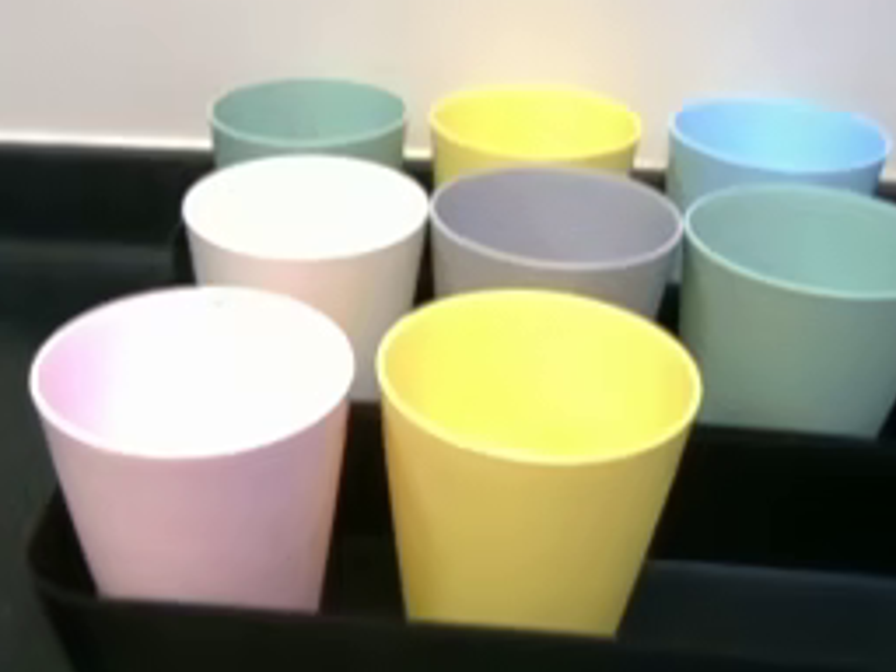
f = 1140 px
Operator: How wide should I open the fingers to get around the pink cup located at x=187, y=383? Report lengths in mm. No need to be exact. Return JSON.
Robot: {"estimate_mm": 74}
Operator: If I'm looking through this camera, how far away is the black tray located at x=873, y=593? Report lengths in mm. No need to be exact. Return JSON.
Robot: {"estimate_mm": 357}
